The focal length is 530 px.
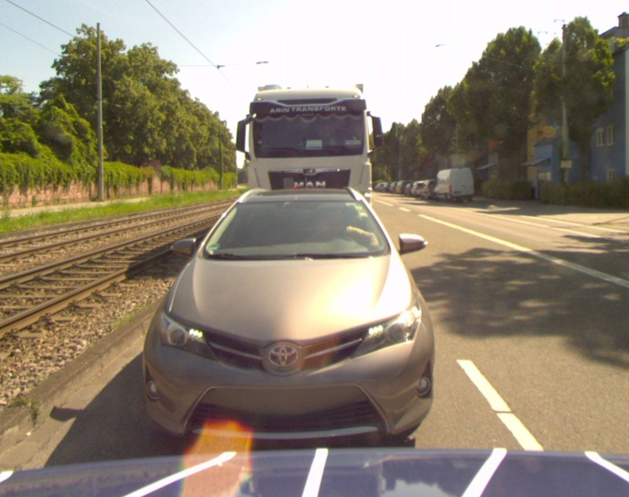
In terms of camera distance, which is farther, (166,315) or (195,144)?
(195,144)

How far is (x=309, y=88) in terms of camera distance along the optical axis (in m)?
11.5

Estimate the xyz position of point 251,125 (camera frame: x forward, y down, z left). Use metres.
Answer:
(9.82, -2.36, 1.19)

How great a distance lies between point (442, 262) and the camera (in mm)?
10233

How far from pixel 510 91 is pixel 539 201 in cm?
970

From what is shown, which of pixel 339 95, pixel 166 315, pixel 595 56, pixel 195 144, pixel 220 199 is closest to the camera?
pixel 166 315

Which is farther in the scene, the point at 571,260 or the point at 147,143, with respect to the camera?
the point at 147,143

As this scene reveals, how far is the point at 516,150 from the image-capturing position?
4132 centimetres

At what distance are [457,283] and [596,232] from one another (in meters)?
11.0

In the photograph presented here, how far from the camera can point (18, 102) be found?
43.4 m

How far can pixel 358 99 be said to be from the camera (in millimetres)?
12243

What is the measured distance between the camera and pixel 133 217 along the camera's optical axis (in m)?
23.3

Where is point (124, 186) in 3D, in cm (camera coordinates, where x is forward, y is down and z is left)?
(4017, -486, 1448)

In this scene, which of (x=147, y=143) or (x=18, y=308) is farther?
(x=147, y=143)

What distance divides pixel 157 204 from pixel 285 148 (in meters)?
19.3

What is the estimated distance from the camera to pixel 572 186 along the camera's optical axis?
30217 millimetres

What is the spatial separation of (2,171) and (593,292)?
23853mm

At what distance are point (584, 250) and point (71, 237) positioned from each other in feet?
46.5

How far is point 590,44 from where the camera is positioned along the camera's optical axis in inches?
1150

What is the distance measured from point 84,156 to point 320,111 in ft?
84.8

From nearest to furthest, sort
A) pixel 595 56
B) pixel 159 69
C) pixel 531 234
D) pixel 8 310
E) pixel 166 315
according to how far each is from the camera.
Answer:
pixel 166 315 < pixel 8 310 < pixel 531 234 < pixel 595 56 < pixel 159 69

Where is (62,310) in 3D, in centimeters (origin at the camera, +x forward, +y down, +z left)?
(660, 72, 307)

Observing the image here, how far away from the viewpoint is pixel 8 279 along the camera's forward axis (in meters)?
9.39
